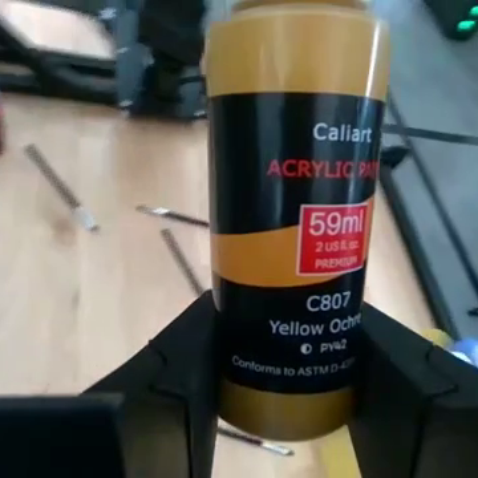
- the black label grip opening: 1.2 inches
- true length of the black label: 2.1 inches
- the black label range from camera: 2.8 inches
